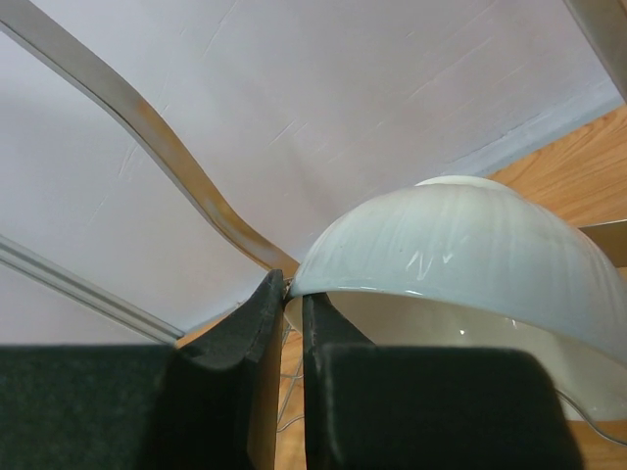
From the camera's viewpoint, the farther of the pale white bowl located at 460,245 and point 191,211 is point 191,211.
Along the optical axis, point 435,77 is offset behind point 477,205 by 8 inches.
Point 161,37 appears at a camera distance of 13 inches.
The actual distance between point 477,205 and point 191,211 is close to 17 inches.
